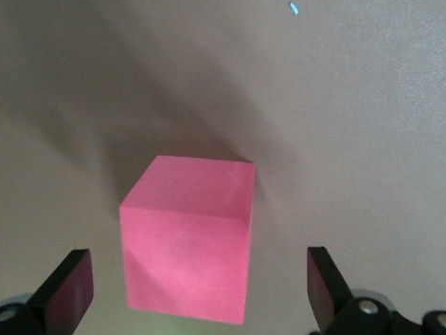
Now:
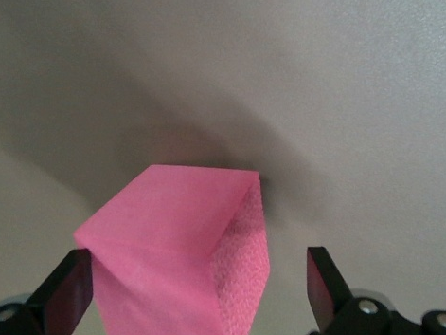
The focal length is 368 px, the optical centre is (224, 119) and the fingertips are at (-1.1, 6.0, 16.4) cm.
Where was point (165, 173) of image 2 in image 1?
[175, 161]
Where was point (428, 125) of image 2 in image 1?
[392, 155]
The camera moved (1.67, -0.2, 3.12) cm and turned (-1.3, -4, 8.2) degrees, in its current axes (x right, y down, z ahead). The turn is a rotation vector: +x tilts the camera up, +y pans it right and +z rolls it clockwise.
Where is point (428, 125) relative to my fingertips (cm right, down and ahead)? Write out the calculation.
In image 1: (392, 155)
Lens distortion: small
With the camera's turn undone = (392, 155) rotated by (1.3, 4, -8.2) degrees = (427, 121)
Disparity in y = 121 - 125 = -4 px, too small to triangulate
Estimated depth: about 16.0 cm
Right of the camera = (x - centre x) * depth / focal length = (428 - 224) * 16.0 / 368 = 8.9 cm
Down from the camera = (y - centre y) * depth / focal length = (125 - 119) * 16.0 / 368 = 0.3 cm
Offset = (right, down, depth) - fingertips = (8.9, 0.3, 16.0) - (-1.1, 6.0, 16.4) = (10.0, -5.7, -0.4) cm
Would the fingertips close on that exact spot? no
